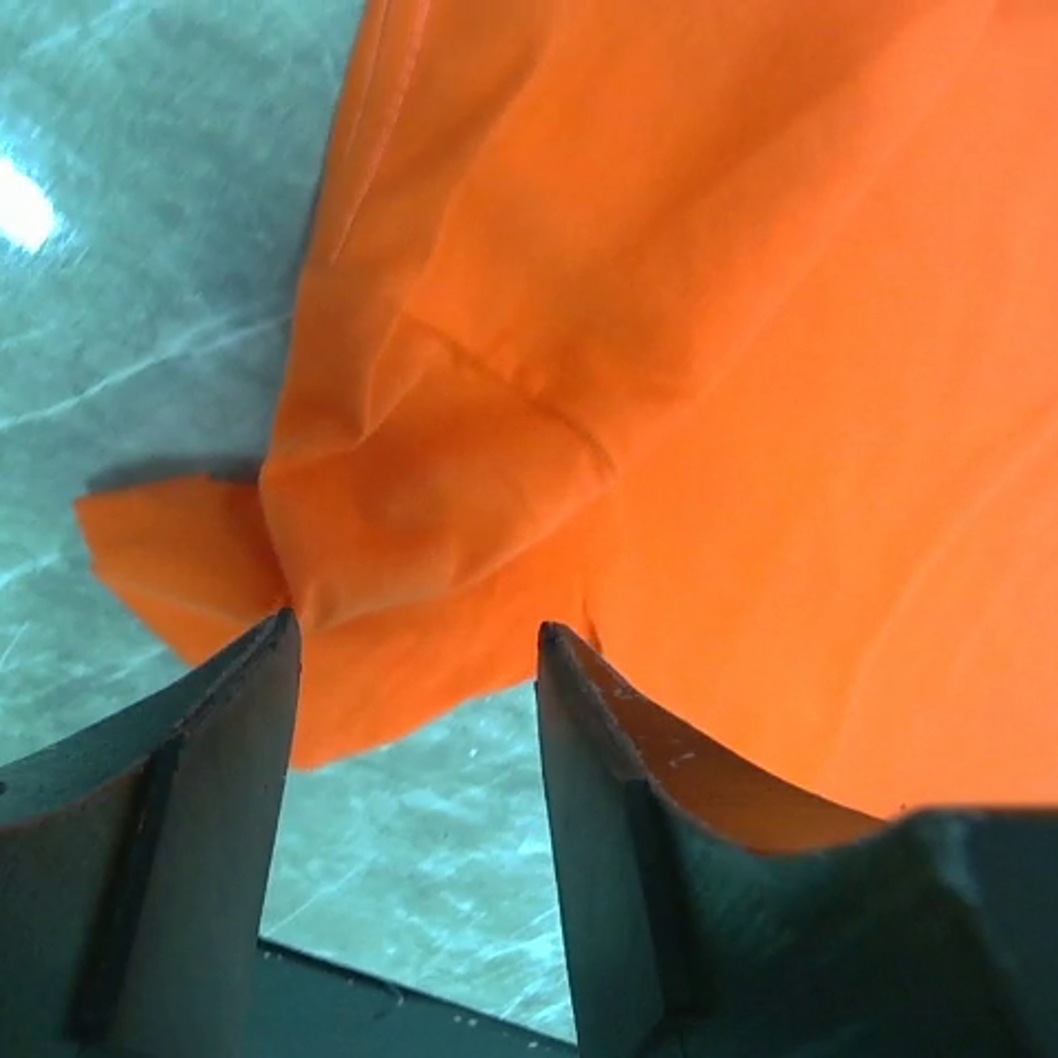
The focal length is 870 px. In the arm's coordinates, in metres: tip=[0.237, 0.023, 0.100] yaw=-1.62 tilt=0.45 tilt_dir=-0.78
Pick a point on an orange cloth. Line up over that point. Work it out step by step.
Orange cloth: at (878, 287)
Spot straight below the gripper: (334, 450)
Error right in the image ≈ 0.162 m
Error up in the image ≈ 0.025 m
Image right, in the arm's axes = (cos(yaw), sin(yaw)) = (cos(-1.62), sin(-1.62)) = (-0.049, -0.999)
Image up, in the arm's axes = (-sin(yaw), cos(yaw)) = (0.999, -0.049)
Move = error right * image right + error up * image up = 0.162 * (-0.049, -0.999) + 0.025 * (0.999, -0.049) = (0.017, -0.163) m
New position = tip + move = (0.237, 0.023) + (0.017, -0.163) = (0.254, -0.140) m
Length of the move = sqrt(0.017^2 + (-0.163)^2) = 0.164 m
Already lined up (within 0.02 m)? 0.164 >= 0.02, so no
